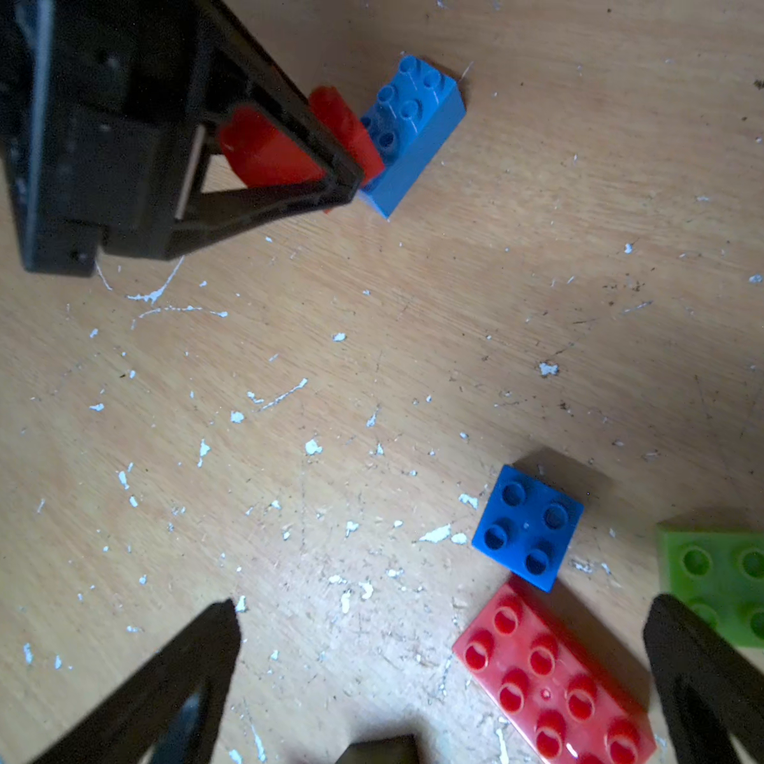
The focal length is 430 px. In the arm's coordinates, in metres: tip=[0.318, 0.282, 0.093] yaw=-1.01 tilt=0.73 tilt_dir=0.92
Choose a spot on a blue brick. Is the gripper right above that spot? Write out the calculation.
Blue brick: pixel (527, 526)
Going straight down, the gripper lands at: (485, 565)
Gap right in the image ≈ 0.015 m
Gap up in the image ≈ 0.013 m
Image right, in the arm's axes = (cos(yaw), sin(yaw)) = (cos(-1.01), sin(-1.01)) = (0.532, -0.847)
Image up, in the arm's axes = (-sin(yaw), cos(yaw)) = (0.847, 0.532)
Move = gap right × image right + gap up × image up = 0.015 × (0.532, -0.847) + 0.013 × (0.847, 0.532) = (0.019, -0.006) m
Target = tip + move = (0.318, 0.282) + (0.019, -0.006) = (0.337, 0.276) m
Distance to move = √(0.019² + (-0.006)²) = 0.01992 m
Lined up (within 0.02 m)? 0.01992 < 0.02, so yes
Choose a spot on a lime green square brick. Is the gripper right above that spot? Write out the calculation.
Lime green square brick: pixel (718, 566)
Going straight down, the gripper lands at: (485, 565)
Gap right in the image ≈ 0.075 m
Gap up in the image ≈ 0.004 m
Image right, in the arm's axes = (cos(yaw), sin(yaw)) = (cos(-1.01), sin(-1.01)) = (0.532, -0.847)
Image up, in the arm's axes = (-sin(yaw), cos(yaw)) = (0.847, 0.532)
Move = gap right × image right + gap up × image up = 0.075 × (0.532, -0.847) + 0.004 × (0.847, 0.532) = (0.043, -0.061) m
Target = tip + move = (0.318, 0.282) + (0.043, -0.061) = (0.361, 0.221) m
Distance to move = √(0.043² + (-0.061)²) = 0.075 m
Lined up (within 0.02 m)? 0.075 ≥ 0.02, so no
